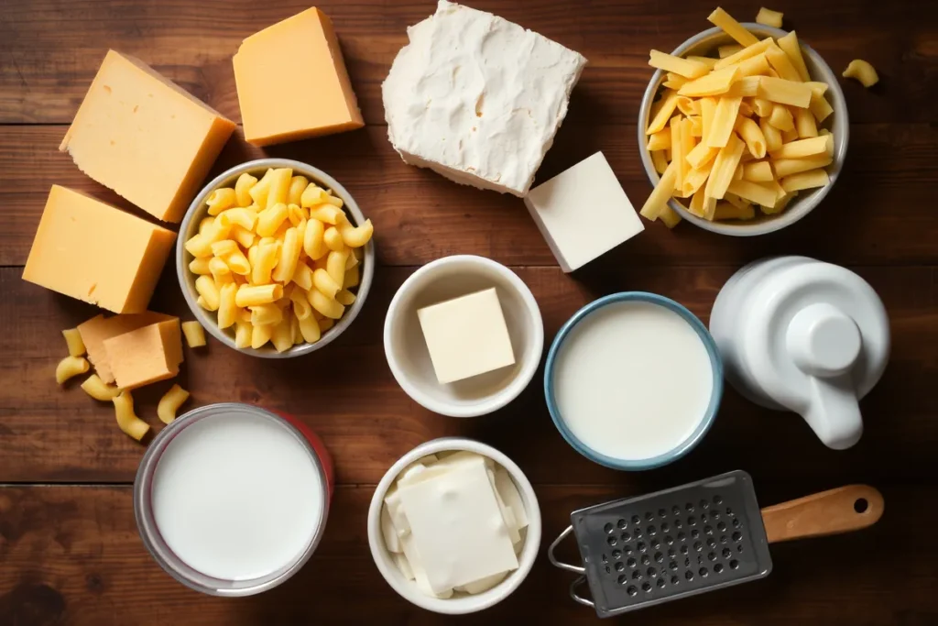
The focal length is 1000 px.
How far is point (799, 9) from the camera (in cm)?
74.6
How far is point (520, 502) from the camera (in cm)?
69.2
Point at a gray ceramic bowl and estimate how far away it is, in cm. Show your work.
Position in the image: (831, 122)
Edge pixels: (694, 36), (807, 214)
Span in pixels = √((807 - 694)² + (214 - 36)²) = 211 px
Real span ≈ 14.8 cm
Distance from the camera = focal length · real span / span in pixels = 1000 · 14.8 / 211 = 70.1 cm
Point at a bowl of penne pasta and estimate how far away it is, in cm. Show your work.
Position in the image: (741, 130)
Edge pixels: (691, 221), (791, 31)
Span in pixels = √((791 - 691)² + (221 - 31)²) = 215 px
Real span ≈ 15.0 cm
Distance from the camera = focal length · real span / span in pixels = 1000 · 15.0 / 215 = 69.8 cm
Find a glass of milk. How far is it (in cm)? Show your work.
Position in the image: (233, 499)
Edge pixels: (143, 538), (328, 457)
Span in pixels = √((328 - 143)² + (538 - 457)²) = 202 px
Real span ≈ 14.0 cm
Distance from the camera = focal length · real span / span in pixels = 1000 · 14.0 / 202 = 69.3 cm
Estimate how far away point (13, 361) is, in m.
0.764
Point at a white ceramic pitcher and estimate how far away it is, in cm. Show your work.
Position in the image: (804, 341)
Edge pixels: (738, 271), (862, 433)
Span in pixels = √((862 - 738)² + (433 - 271)²) = 204 px
Real span ≈ 13.4 cm
Distance from the camera = focal length · real span / span in pixels = 1000 · 13.4 / 204 = 65.7 cm
